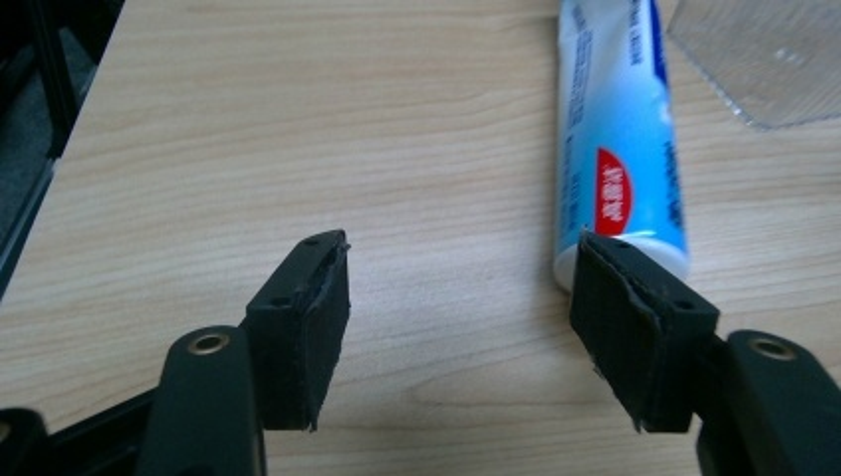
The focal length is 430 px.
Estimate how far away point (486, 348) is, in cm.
14.0
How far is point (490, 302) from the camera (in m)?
0.148
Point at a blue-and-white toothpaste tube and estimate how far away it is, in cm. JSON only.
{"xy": [617, 161], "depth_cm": 13.2}
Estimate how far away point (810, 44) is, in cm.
15.9
